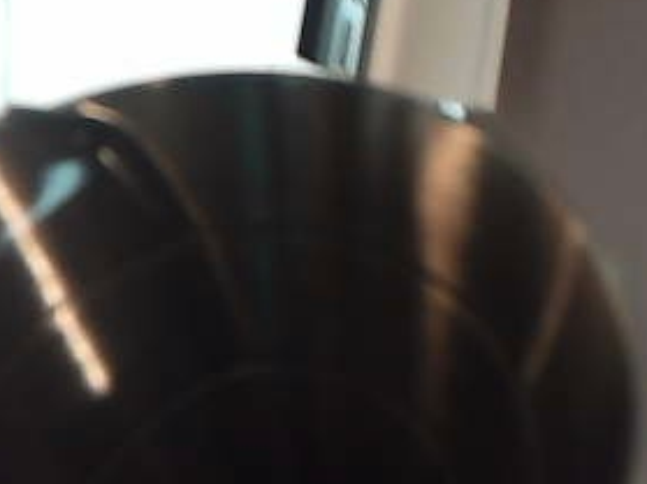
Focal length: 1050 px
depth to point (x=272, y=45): 44.9 centimetres
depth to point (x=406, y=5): 53.2 centimetres
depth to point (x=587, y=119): 50.7 centimetres
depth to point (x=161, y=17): 39.2 centimetres
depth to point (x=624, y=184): 49.3 centimetres
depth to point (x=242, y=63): 43.4 centimetres
